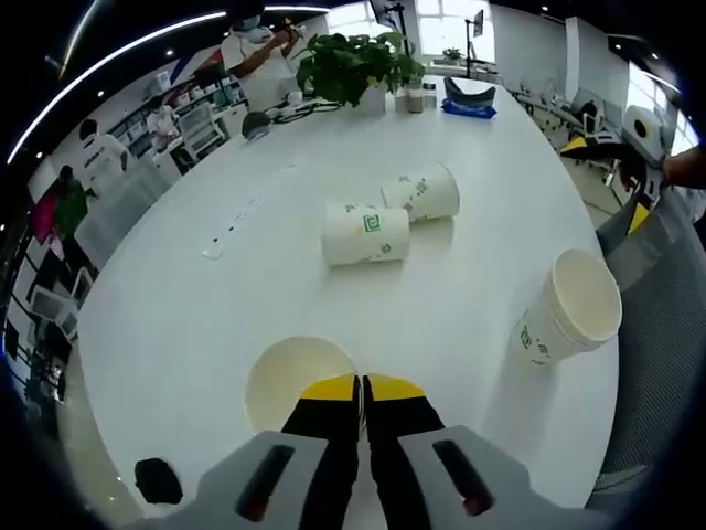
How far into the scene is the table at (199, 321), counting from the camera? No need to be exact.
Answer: Its depth is about 0.25 m.
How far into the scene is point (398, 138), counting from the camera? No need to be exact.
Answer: Its depth is about 0.48 m.
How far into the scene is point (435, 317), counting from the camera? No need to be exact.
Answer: Its depth is about 0.21 m.
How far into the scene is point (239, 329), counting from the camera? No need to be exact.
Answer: Its depth is about 0.24 m.
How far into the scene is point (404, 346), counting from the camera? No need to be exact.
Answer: Its depth is about 0.20 m.
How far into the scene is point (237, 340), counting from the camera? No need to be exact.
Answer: Its depth is about 0.23 m.
